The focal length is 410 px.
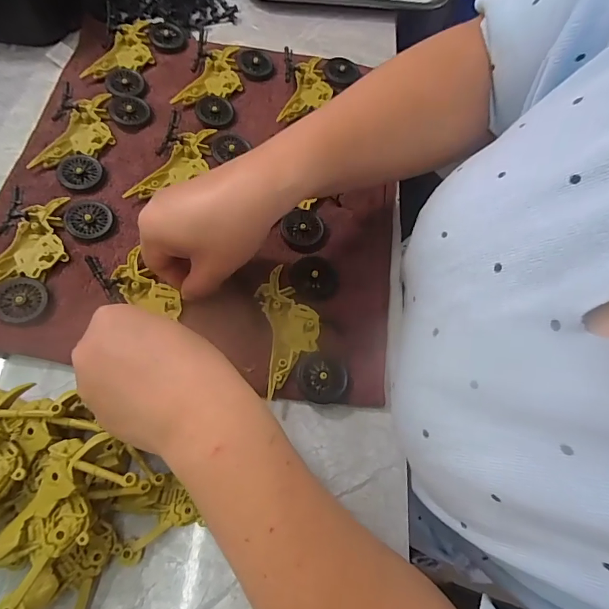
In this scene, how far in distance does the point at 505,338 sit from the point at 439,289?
0.056 metres

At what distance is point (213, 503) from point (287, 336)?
0.463 feet

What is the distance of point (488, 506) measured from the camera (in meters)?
0.201

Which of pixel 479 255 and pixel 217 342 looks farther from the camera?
pixel 217 342

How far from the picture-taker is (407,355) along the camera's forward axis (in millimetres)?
265

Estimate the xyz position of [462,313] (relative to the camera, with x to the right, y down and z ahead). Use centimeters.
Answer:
(8.8, 0.6, 22.9)

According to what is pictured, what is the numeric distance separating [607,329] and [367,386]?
15.7 cm

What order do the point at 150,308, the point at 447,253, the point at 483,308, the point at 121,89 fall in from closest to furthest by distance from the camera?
the point at 483,308
the point at 447,253
the point at 150,308
the point at 121,89

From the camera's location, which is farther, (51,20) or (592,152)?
(51,20)

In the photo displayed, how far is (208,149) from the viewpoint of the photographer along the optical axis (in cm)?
39.1

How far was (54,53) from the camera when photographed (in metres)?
0.443

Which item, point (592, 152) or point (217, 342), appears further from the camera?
point (217, 342)

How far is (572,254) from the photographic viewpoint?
187mm

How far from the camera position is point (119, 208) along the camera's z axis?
0.357 metres

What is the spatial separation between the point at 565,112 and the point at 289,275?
0.199 meters

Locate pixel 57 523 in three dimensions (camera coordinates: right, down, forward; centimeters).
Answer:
(-13.4, 11.8, 21.3)

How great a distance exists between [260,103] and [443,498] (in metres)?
0.400

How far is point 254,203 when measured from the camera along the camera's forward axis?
25.0 cm

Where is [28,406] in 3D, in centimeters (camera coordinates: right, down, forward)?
(-16.5, 6.1, 23.9)

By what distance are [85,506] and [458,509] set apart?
0.678 ft

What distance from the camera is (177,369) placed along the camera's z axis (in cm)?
20.2

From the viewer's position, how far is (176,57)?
458 millimetres

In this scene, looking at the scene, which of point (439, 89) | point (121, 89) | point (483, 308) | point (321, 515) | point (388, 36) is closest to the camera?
point (321, 515)
